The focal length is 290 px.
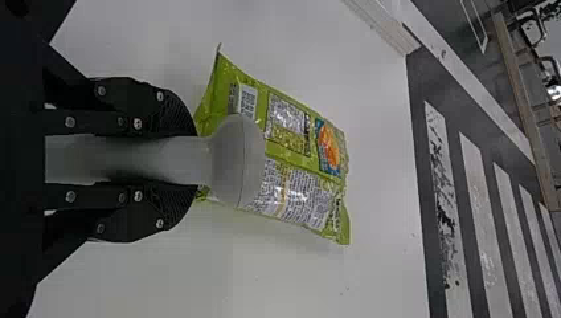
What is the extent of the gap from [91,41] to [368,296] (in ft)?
1.456

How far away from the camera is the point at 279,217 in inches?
11.65

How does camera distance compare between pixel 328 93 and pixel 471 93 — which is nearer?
pixel 328 93

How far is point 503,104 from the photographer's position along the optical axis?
4.883m

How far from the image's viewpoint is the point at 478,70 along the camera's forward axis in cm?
437.4

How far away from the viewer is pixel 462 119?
3250 millimetres

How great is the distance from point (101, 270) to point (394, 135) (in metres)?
0.527

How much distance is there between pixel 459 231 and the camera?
241.5 cm

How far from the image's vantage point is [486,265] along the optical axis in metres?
2.565

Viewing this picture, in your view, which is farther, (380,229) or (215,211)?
(380,229)

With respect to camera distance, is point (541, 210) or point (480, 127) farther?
point (541, 210)

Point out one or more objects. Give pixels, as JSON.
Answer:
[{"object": "grey scanner", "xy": [238, 160]}]

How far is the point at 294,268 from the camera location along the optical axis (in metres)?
0.335

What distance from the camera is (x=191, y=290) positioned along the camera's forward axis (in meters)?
0.257

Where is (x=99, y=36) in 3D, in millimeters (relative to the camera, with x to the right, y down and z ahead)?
(-175, -114, 269)

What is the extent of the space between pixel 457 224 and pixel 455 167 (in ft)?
1.982

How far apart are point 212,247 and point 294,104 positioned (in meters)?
0.181

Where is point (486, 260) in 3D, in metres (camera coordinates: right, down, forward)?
(1.834, 0.935, 2.596)
